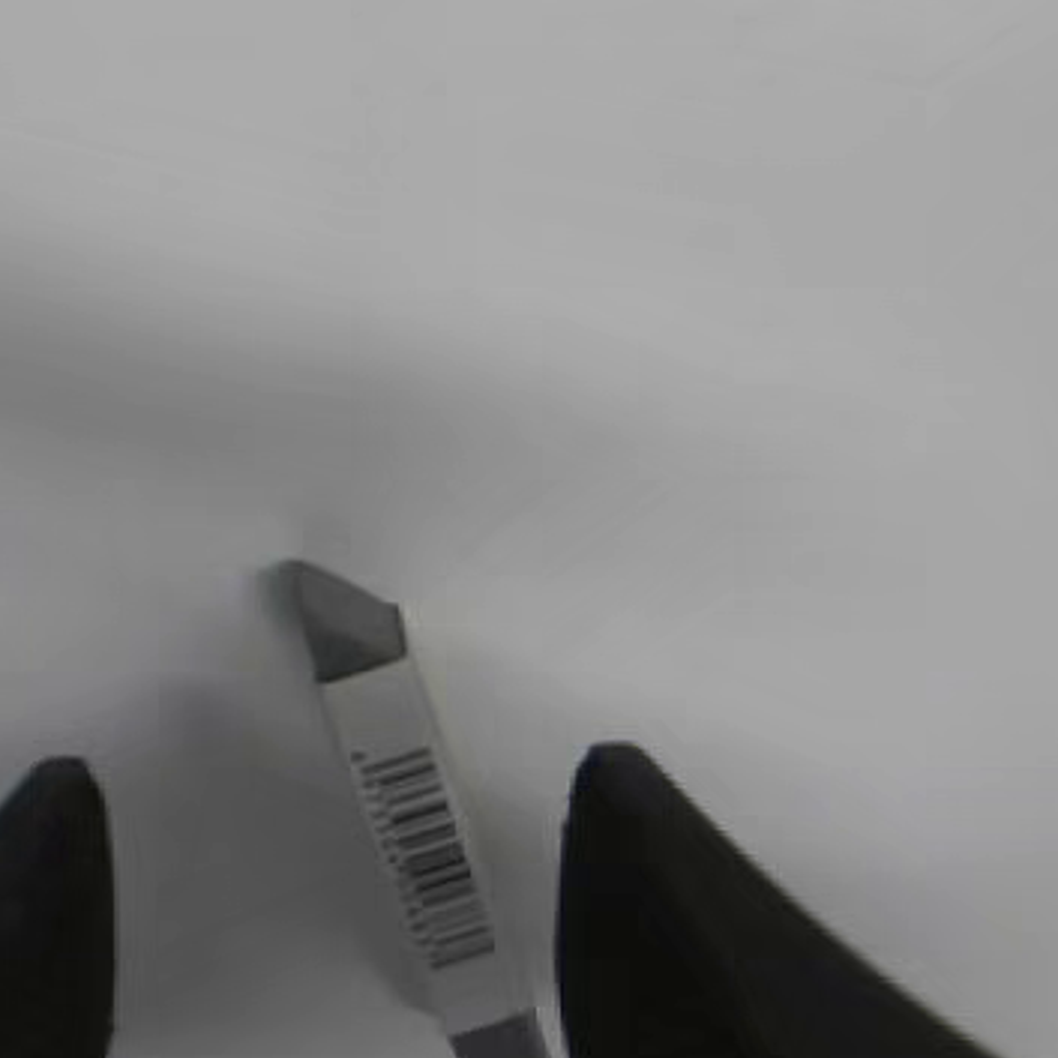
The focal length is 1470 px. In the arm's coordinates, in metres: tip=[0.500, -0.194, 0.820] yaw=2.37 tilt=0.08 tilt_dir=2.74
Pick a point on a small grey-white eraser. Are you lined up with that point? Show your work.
Small grey-white eraser: pixel (406, 822)
Spot straight below the gripper: (316, 717)
Offset right in the image ≈ 0.009 m
Offset up in the image ≈ -0.012 m
Image right, in the arm's axes = (cos(yaw), sin(yaw)) = (cos(2.37), sin(2.37)) = (-0.717, 0.697)
Image up, in the arm's axes = (-sin(yaw), cos(yaw)) = (-0.697, -0.717)
Move = offset right * image right + offset up * image up = 0.009 * (-0.717, 0.697) + (-0.012) * (-0.697, -0.717) = (0.002, 0.015) m
New position = tip + move = (0.500, -0.194) + (0.002, 0.015) = (0.502, -0.179) m
Distance to move = sqrt(0.002^2 + 0.015^2) = 0.015 m
Lined up (within 0.02 m)? 0.015 < 0.02, so yes
